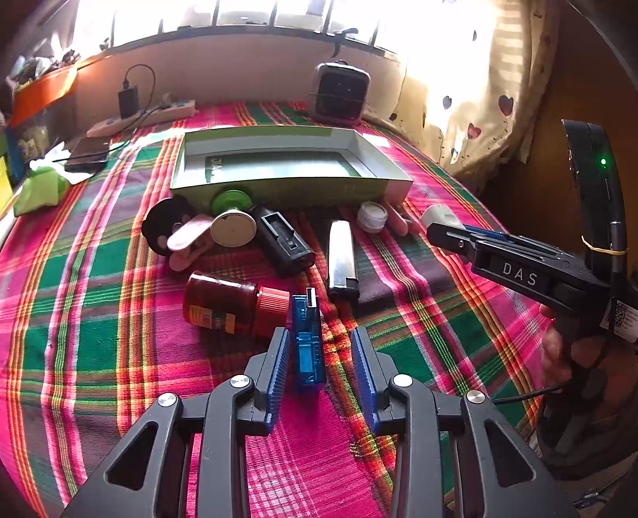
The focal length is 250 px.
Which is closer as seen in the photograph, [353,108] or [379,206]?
[379,206]

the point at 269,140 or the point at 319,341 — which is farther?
the point at 269,140

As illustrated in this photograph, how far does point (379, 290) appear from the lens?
0.583 feet

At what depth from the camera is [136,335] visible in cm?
12.0

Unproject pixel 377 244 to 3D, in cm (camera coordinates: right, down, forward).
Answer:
(5.4, -2.4, 21.7)

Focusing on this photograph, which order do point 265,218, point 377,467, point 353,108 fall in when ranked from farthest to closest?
point 353,108 > point 265,218 > point 377,467

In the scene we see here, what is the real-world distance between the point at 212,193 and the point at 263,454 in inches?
7.15

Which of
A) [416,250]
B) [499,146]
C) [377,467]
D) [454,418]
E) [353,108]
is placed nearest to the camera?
[454,418]

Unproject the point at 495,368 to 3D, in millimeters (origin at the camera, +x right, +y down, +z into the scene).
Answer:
(145, 80, 151)

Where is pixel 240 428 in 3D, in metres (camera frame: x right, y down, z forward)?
(-0.024, 0.048, 0.061)

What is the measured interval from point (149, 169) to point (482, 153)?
0.753 m

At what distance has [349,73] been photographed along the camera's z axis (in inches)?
14.30

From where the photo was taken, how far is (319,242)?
0.666ft

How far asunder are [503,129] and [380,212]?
611 mm

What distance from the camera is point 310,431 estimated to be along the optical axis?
11.0 centimetres

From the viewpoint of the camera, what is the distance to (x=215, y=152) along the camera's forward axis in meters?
0.274

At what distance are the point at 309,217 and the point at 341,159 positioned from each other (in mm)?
150

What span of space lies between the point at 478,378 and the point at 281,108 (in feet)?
2.013

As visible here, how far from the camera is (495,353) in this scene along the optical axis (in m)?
0.161

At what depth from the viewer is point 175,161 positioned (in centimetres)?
18.4

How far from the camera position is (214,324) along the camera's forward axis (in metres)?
0.118

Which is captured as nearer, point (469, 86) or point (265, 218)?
point (265, 218)

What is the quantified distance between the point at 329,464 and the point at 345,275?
122 mm
